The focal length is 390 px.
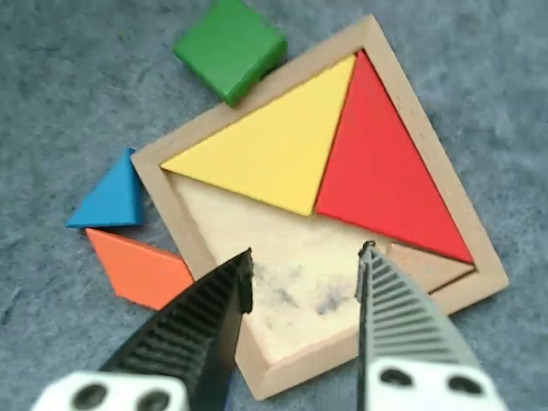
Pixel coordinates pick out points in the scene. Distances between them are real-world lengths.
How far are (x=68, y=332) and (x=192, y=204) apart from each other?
8.9 centimetres

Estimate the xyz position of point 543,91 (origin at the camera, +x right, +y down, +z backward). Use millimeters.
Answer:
(112, -48, -161)

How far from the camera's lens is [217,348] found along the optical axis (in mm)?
92

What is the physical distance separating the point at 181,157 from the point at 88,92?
0.06 metres

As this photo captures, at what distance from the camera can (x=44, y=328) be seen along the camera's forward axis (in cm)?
19.1

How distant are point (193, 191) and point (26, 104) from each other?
0.301 feet

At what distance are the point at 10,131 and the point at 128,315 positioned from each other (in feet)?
0.35

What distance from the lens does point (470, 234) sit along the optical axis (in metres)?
0.16

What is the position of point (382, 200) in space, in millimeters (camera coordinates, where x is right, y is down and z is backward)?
(45, -2, -161)

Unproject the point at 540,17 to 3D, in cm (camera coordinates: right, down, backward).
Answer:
(11.0, -7.8, -15.9)

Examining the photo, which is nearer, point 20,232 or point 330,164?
point 330,164

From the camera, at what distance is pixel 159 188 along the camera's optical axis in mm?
172

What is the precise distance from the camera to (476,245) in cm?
15.9

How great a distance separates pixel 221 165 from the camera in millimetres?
168

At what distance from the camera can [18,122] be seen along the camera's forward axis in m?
0.19

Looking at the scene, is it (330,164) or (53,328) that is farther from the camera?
(53,328)

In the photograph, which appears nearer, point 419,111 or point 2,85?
point 419,111

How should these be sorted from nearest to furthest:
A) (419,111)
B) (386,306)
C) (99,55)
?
(386,306) → (419,111) → (99,55)

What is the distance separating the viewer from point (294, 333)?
0.576 ft

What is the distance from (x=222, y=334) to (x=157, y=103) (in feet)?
0.40

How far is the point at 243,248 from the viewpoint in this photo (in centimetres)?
17.6

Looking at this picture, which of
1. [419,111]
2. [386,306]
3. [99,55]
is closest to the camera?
[386,306]

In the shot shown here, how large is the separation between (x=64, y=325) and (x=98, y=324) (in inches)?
0.68
